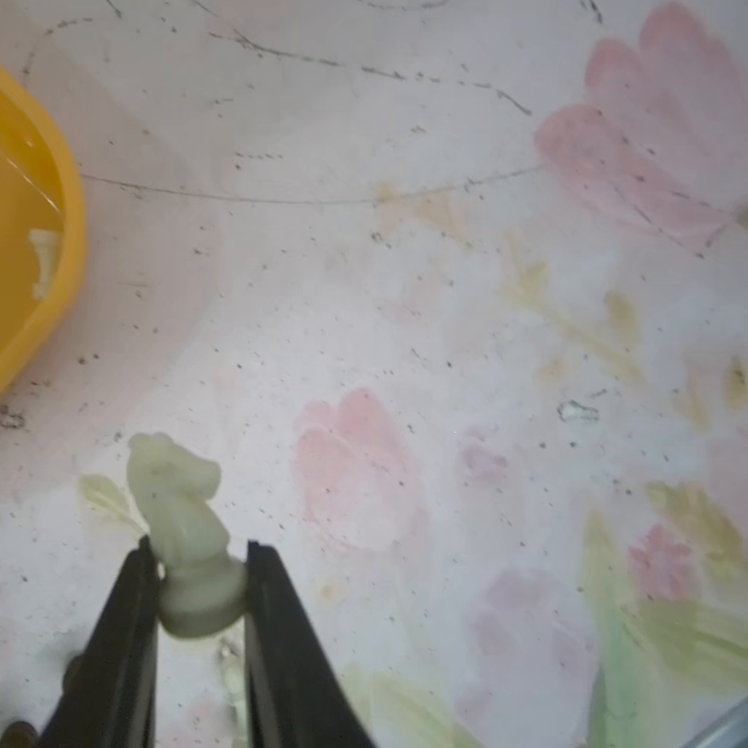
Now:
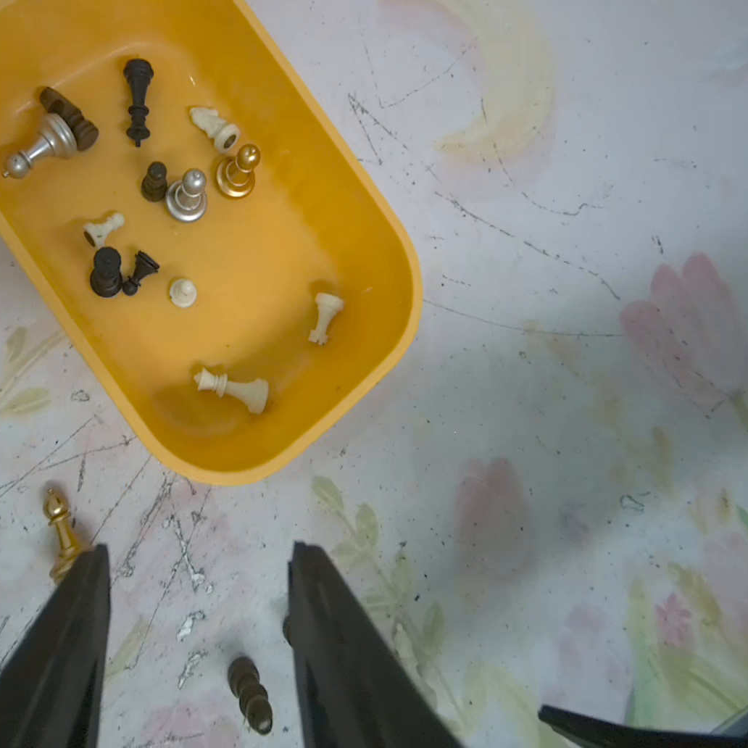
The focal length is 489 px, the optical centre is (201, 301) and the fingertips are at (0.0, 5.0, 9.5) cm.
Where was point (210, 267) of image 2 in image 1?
out of view
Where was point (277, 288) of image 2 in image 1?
out of view
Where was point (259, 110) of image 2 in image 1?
out of view
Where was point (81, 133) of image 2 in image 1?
out of view
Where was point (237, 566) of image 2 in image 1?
out of view
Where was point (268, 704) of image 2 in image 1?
out of view
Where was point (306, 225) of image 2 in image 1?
[0, 140]
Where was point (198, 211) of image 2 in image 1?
out of view
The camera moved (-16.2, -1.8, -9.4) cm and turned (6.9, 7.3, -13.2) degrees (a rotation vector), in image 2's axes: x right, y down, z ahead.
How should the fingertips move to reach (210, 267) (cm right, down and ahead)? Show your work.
Match in image 1: out of view, so can't triangulate
Depth by eye ≈ 29.4 cm
Right of the camera ≈ 0.6 cm
Down from the camera ≈ -1.9 cm
Offset = (right, down, depth) - fingertips = (0.6, -1.9, 29.4) - (0.0, 5.0, 9.5) = (0.6, -6.9, 19.9) cm
Between the fingers? no
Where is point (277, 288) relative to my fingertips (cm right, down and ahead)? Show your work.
Match in image 1: out of view, so can't triangulate
Depth by eye ≈ 29.9 cm
Right of the camera = (x - centre x) × depth / focal length = (277 - 201) × 29.9 / 489 = 4.6 cm
Down from the camera = (y - centre y) × depth / focal length = (288 - 301) × 29.9 / 489 = -0.8 cm
Offset = (right, down, depth) - fingertips = (4.6, -0.8, 29.9) - (0.0, 5.0, 9.5) = (4.6, -5.8, 20.4) cm
Between the fingers? no
